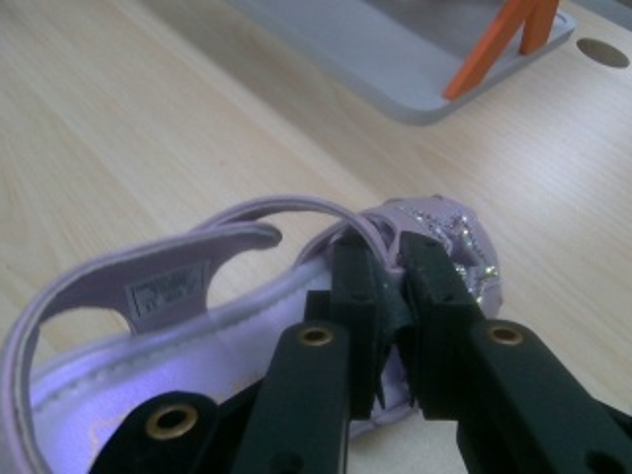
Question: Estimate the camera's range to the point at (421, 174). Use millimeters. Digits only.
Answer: 237

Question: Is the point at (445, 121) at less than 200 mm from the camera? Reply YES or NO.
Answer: NO

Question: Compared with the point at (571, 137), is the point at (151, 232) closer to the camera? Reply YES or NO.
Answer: YES

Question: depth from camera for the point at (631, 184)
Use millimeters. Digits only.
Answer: 257

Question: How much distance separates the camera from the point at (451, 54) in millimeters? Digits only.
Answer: 303

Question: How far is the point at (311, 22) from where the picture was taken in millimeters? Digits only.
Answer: 307

